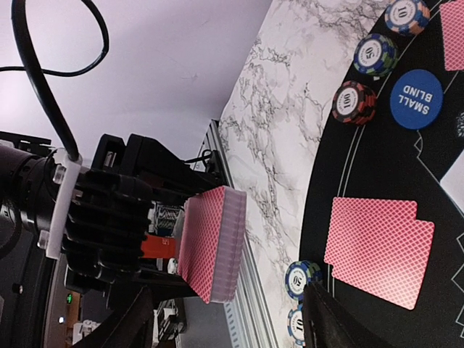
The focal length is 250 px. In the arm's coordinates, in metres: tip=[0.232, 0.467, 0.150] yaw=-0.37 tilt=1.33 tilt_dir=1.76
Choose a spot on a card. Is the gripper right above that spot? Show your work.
Card: at (382, 261)
Going straight down, the gripper lands at: (395, 278)
Gap right in the image ≈ -0.009 m
Gap up in the image ≈ 0.016 m
Image right, in the arm's axes = (cos(yaw), sin(yaw)) = (cos(-0.37), sin(-0.37)) = (0.932, -0.362)
Image up, in the arm's axes = (-sin(yaw), cos(yaw)) = (0.362, 0.932)
Move = gap right · image right + gap up · image up = -0.009 · (0.932, -0.362) + 0.016 · (0.362, 0.932) = (-0.003, 0.018) m
Target = tip + move = (0.232, 0.467) + (-0.003, 0.018) = (0.229, 0.485) m
Distance to move = √((-0.003)² + 0.018²) = 0.018 m
Lined up (within 0.02 m)? 0.018 < 0.02, so yes
